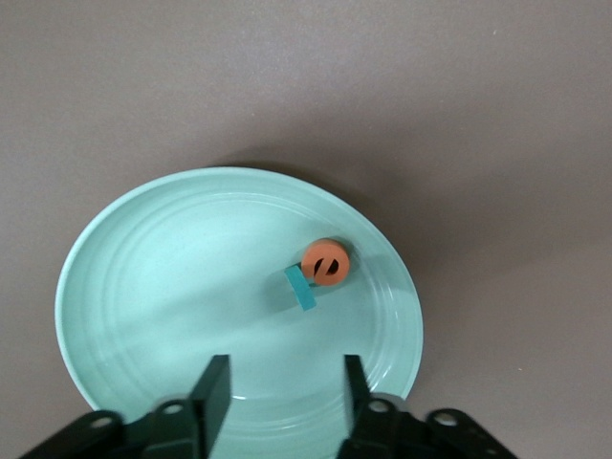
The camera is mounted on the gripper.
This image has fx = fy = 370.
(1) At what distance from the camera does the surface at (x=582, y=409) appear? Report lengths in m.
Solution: roughly 0.248 m
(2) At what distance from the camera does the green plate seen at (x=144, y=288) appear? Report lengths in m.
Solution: roughly 0.208 m
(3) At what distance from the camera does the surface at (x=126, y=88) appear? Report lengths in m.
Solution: roughly 0.180 m
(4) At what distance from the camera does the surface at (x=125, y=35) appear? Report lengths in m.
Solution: roughly 0.172 m
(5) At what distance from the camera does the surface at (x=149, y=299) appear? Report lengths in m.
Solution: roughly 0.210 m
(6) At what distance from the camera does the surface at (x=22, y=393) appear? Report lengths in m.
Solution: roughly 0.240 m
